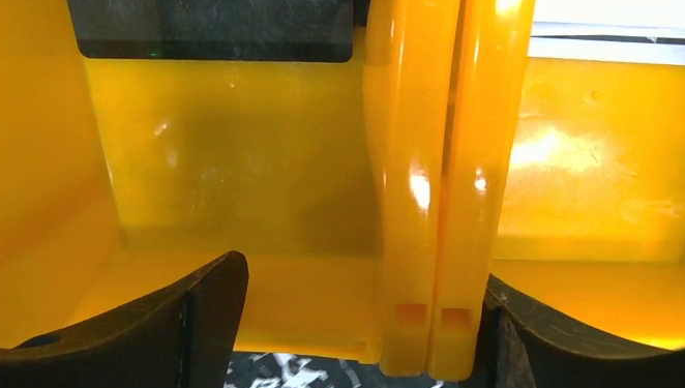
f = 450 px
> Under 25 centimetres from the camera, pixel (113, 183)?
Yep
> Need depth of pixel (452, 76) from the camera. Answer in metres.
0.078 metres
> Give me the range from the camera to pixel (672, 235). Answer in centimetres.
16.7 centimetres
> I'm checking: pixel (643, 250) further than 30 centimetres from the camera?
Nope
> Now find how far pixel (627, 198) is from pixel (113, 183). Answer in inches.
7.7 inches
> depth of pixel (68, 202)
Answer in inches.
6.1 inches
